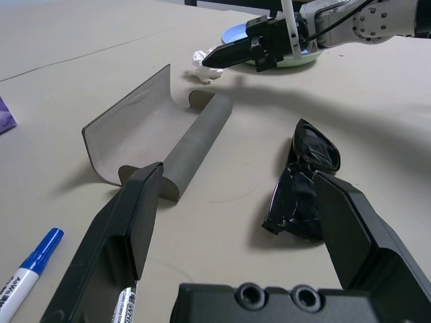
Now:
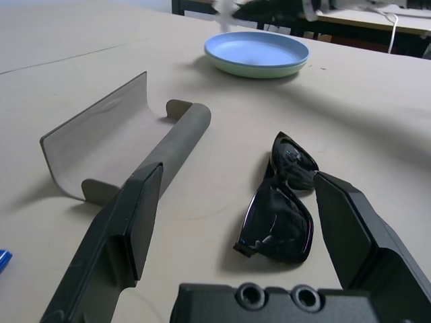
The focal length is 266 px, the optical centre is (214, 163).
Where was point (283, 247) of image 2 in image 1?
[308, 225]
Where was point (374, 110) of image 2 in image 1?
[394, 96]
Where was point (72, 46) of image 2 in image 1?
[94, 42]
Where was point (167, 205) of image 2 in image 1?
[196, 189]
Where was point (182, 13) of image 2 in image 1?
[195, 4]
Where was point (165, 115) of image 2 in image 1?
[188, 106]
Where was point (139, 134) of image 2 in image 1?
[165, 125]
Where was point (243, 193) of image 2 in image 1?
[268, 177]
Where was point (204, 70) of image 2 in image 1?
hidden
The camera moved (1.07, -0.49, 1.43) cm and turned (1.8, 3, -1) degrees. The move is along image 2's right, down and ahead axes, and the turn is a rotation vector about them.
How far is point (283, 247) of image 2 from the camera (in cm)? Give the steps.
Same point in image 1: (308, 225)
Lens distortion: small
Corrected for the turn = (308, 225) rotated by (-1.8, -3, 1) degrees = (292, 234)
Disparity in y = 234 - 247 = -13 px
Pixels from centre = 234 - 163 = 71 px
Depth = (focal length * move down - pixels from centre * move ahead) / disparity = (266 * (-0.49) - 71 * 1.43) / (-13) = (-130.34 - 101.53) / (-13) = -231.87 / (-13) = 17.8 cm
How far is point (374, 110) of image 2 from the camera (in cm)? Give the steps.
Same point in image 1: (394, 96)
Lens distortion: small
Corrected for the turn = (394, 96) rotated by (-1.8, -3, 1) degrees = (374, 110)
Disparity in x = 374 - 374 = 0 px, too small to triangulate
Depth by eye ≈ 37.6 cm
